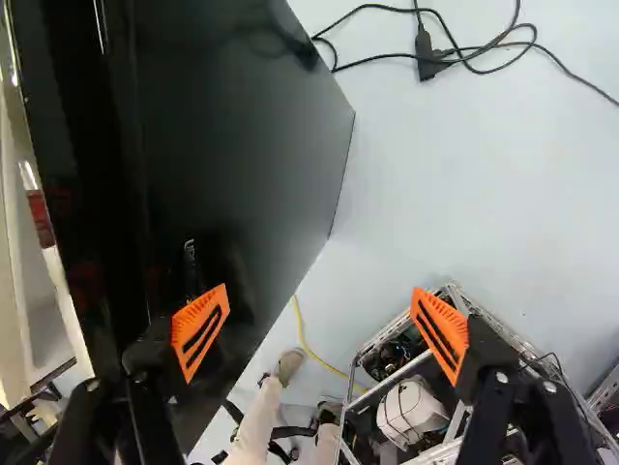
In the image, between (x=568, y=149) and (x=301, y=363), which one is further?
(x=301, y=363)

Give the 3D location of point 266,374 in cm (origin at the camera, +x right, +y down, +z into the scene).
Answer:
(-28.5, 73.3, 127.9)

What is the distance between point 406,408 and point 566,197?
0.81 m

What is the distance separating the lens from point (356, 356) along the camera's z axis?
99.4 cm

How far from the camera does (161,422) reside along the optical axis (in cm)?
8.7

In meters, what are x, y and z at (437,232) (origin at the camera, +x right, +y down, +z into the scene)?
(0.433, -0.032, 0.839)

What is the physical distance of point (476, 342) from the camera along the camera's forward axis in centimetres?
12.1

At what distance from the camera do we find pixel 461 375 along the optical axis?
117 millimetres

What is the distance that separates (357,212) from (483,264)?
49.3cm

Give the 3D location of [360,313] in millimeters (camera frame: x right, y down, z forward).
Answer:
(184, 313, 1013)

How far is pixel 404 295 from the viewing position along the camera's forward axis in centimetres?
94.0

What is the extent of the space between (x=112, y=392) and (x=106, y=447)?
20 millimetres

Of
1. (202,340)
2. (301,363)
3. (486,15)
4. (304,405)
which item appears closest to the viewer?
(202,340)

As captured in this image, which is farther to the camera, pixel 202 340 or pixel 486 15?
pixel 486 15

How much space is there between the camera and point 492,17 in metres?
0.61

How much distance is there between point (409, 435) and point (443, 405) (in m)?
0.11

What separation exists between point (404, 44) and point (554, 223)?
29.32 inches

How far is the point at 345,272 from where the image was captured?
3.163 ft

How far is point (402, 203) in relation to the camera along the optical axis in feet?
2.73

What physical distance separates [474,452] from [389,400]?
0.65m

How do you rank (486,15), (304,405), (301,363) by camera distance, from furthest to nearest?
(304,405)
(301,363)
(486,15)

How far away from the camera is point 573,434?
0.260 feet

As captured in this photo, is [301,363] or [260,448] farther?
[301,363]
